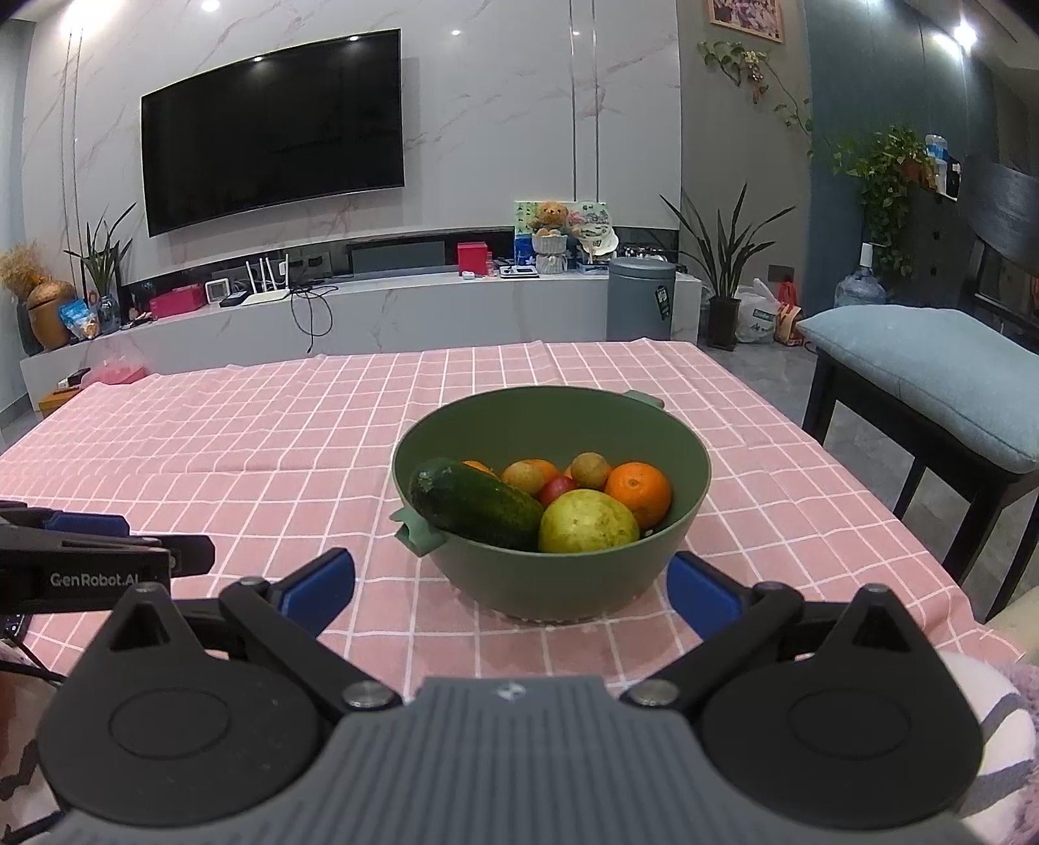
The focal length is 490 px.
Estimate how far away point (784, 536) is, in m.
0.326
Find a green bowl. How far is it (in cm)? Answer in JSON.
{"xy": [684, 455], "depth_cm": 31.0}
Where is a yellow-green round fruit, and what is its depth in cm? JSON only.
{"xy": [588, 523], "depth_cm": 26.6}
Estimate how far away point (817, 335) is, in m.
0.615
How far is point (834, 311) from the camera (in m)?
0.618
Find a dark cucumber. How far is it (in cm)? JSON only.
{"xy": [477, 504], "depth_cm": 22.8}
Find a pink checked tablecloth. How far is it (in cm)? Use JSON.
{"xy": [259, 455], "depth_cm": 45.0}
